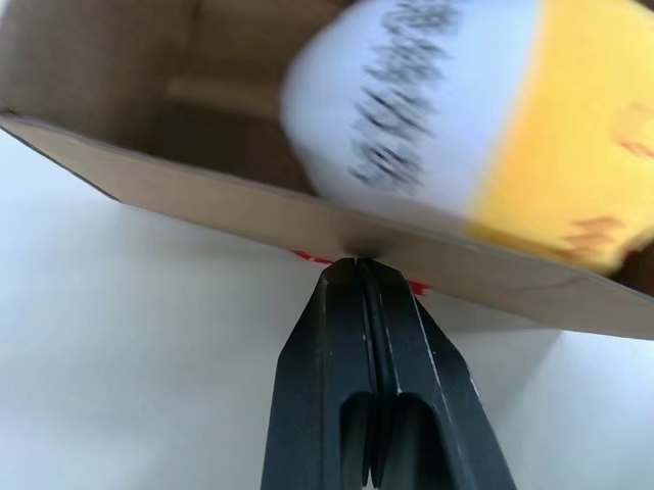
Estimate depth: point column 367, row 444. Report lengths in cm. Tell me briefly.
Roughly 6.1cm from the viewpoint.
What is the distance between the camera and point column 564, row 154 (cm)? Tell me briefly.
Depth: 7.2cm.
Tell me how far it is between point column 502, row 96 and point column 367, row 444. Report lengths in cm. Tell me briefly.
Estimated: 6.2cm.
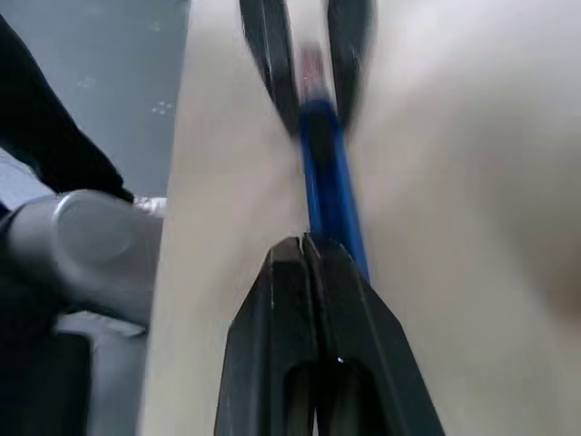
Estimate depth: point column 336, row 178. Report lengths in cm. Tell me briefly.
Roughly 11.0cm from the viewpoint.
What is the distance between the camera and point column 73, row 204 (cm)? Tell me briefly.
Depth: 29.2cm.
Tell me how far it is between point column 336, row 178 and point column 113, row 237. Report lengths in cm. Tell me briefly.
Estimated: 26.2cm.
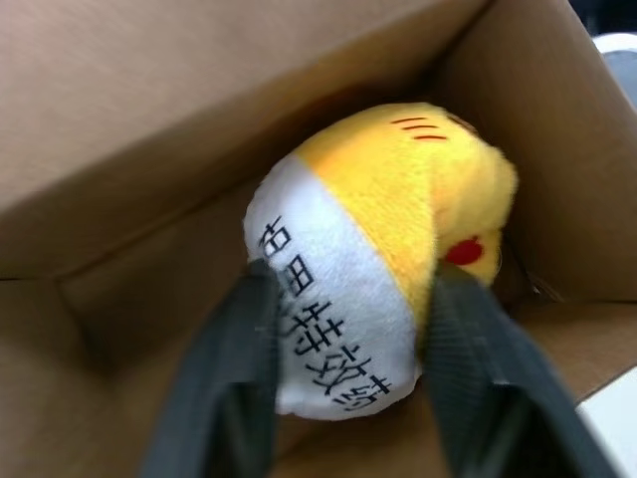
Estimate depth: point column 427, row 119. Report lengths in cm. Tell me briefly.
Roughly 9.4cm from the viewpoint.
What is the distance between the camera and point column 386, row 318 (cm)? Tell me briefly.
Depth: 8.2cm.
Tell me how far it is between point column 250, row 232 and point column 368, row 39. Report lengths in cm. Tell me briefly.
Estimated: 5.3cm.
